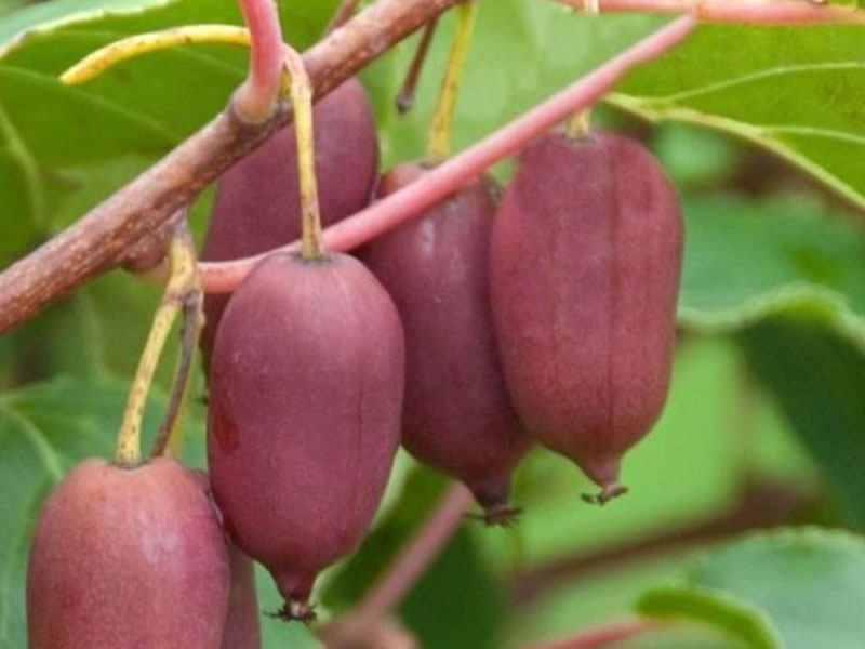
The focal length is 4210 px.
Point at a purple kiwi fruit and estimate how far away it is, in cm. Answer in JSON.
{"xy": [588, 295], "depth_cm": 49.1}
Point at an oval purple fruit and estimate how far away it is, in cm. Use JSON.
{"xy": [305, 412], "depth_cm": 46.6}
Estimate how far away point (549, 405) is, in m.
0.491
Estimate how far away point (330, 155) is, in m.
0.508
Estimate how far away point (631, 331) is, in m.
0.492
